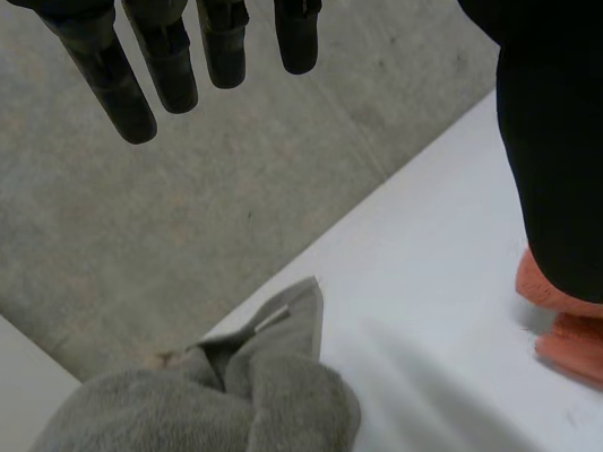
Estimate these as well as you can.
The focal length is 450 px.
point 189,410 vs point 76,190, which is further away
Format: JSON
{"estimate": "point 76,190"}
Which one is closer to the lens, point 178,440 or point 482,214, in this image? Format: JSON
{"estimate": "point 178,440"}
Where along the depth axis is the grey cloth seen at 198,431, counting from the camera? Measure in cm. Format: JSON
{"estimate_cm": 28.3}
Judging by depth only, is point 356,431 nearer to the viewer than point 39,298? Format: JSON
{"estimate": true}
